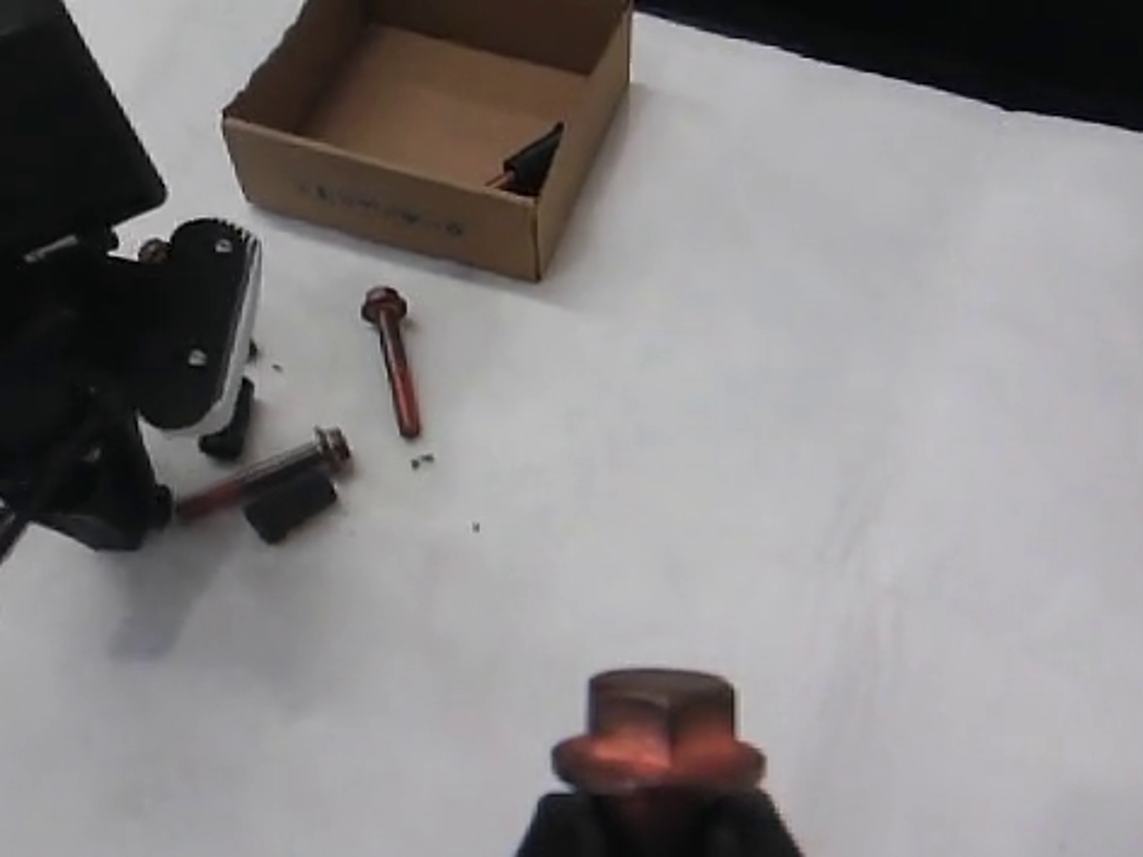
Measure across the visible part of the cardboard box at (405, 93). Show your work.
Actual size ≈ 16.0 cm
Edge pixels: (267, 57), (602, 145)
Size in the image = sqrt((602 - 267)^2 + (145 - 57)^2) = 346 px
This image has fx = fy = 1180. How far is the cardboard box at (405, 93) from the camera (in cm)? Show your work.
Distance = focal length * actual size / size in the image = 1180 * 16.0 / 346 = 54.6 cm
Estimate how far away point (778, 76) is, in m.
0.622
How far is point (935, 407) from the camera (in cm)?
52.5
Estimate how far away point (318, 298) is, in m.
0.545
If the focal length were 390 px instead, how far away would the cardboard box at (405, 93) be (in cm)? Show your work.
Distance = focal length * actual size / size in the image = 390 * 16.0 / 346 = 18.0 cm
